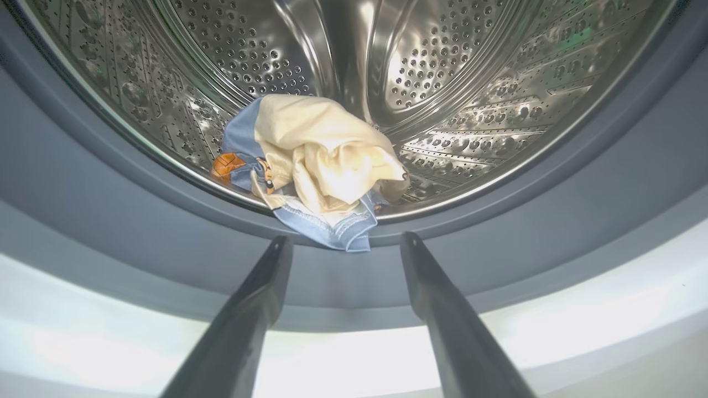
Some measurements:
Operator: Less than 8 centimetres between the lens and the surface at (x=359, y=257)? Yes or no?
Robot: no
